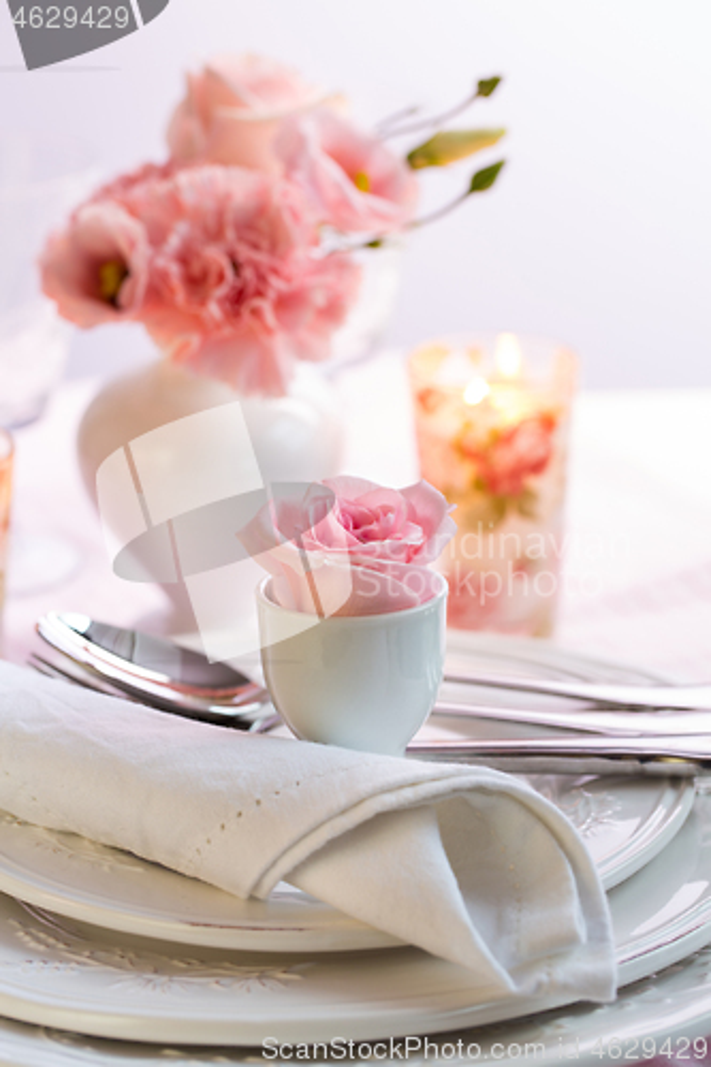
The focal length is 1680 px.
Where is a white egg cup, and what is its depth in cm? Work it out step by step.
Position in the image: (353, 671)
Endpoints: (263, 664), (440, 677)
Size in the image = sqrt((440 - 263)**2 + (677 - 664)**2) = 177 px
Actual size ~ 4.7 cm
Distance = focal length * actual size / size in the image = 1680 * 4.7 / 177 = 44.6 cm
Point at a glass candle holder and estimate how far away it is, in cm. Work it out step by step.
Position in the image: (498, 472)
Endpoints: (487, 338), (511, 632)
Size in the image = sqrt((511 - 487)**2 + (632 - 338)**2) = 295 px
Actual size ~ 10.4 cm
Distance = focal length * actual size / size in the image = 1680 * 10.4 / 295 = 59.2 cm
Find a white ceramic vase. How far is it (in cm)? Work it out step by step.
Position in the image: (186, 393)
Endpoints: (80, 425), (340, 442)
Size in the image = sqrt((340 - 80)**2 + (442 - 425)**2) = 261 px
Actual size ~ 9.3 cm
Distance = focal length * actual size / size in the image = 1680 * 9.3 / 261 = 59.9 cm
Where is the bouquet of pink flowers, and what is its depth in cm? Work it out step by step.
Position in the image: (246, 223)
Endpoints: (67, 316), (494, 86)
Size in the image = sqrt((494 - 67)**2 + (316 - 86)**2) = 485 px
Actual size ~ 16.3 cm
Distance = focal length * actual size / size in the image = 1680 * 16.3 / 485 = 56.5 cm
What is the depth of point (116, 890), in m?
0.418
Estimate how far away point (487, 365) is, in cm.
62.5
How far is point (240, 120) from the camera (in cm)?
58.4
